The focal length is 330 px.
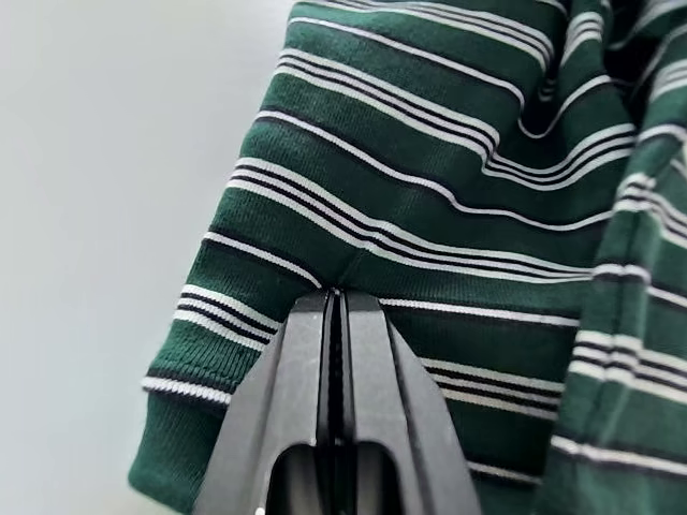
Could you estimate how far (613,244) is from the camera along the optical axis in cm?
7.9

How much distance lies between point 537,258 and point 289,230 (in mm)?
73

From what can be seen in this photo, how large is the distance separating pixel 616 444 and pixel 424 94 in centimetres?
10.4

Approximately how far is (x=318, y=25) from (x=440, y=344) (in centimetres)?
10.7

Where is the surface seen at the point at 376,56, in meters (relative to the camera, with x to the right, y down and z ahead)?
(0.011, -0.068, 0.101)

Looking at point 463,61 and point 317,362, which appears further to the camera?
point 463,61

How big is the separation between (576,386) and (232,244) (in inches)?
3.65

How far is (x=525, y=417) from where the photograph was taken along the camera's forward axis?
0.264 feet

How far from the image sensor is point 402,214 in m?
0.099

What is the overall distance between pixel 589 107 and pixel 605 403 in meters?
0.086

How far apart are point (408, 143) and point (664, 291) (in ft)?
0.249

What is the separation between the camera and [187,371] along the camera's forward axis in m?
0.078

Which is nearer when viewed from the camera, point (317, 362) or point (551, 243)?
point (317, 362)

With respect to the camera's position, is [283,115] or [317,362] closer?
[317,362]

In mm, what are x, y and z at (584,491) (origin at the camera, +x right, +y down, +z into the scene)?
(53, 47, 71)

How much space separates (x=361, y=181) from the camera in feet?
0.317

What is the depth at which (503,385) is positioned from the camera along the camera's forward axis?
83 mm

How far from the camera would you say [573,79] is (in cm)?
10.3

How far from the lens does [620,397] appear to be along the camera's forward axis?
0.235 ft

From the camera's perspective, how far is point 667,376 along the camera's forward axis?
7.4cm

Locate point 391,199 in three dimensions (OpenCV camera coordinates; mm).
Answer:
(15, -24, 98)
